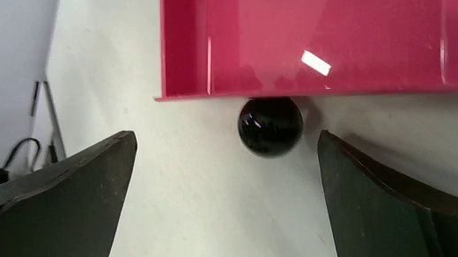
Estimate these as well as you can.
Prompt: Quick sanity check: is the black knob closer than 1 centimeter to the end effector tips? Return JSON.
Response: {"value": false}

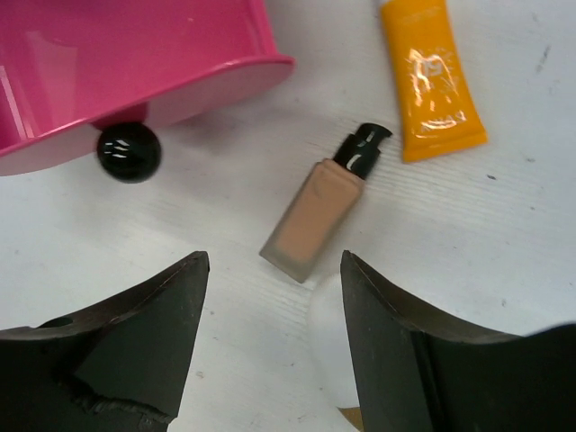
Prompt: Quick sanity check: is the dark cap closer than 10 centimeters to the end effector tips? Return JSON.
Response: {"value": true}

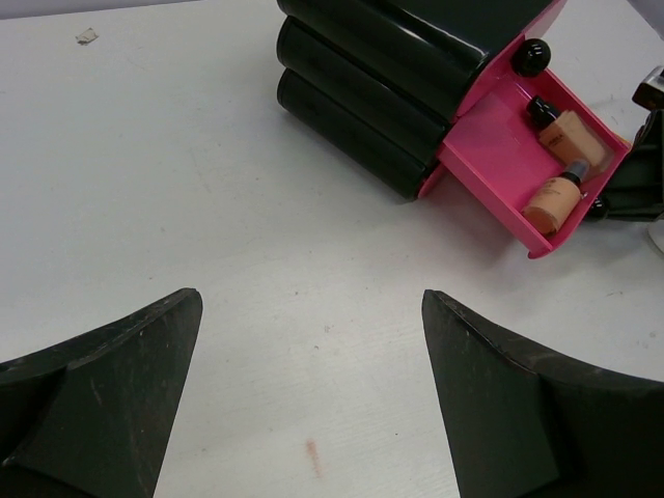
Prompt: Quick sanity check: is the round black knob at (531, 59) closer than 20 centimeters to the end effector tips? Return JSON.
Response: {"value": false}

